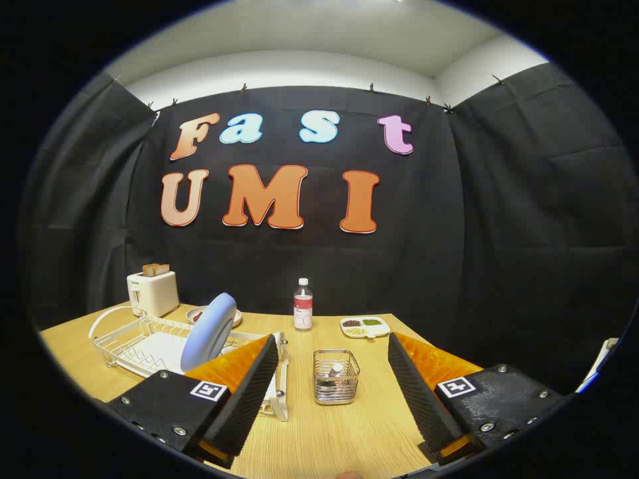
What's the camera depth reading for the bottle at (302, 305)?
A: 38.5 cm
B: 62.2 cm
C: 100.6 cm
B
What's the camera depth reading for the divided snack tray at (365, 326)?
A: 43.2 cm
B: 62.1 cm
B
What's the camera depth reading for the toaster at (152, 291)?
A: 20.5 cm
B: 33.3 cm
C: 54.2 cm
C
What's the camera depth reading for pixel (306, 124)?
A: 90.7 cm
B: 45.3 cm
A
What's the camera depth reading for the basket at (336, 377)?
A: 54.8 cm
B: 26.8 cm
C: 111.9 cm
B
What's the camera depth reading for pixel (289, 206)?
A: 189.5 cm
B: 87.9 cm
B
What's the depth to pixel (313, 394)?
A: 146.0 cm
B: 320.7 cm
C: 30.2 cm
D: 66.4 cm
C
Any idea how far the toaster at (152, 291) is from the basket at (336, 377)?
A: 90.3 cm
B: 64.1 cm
B
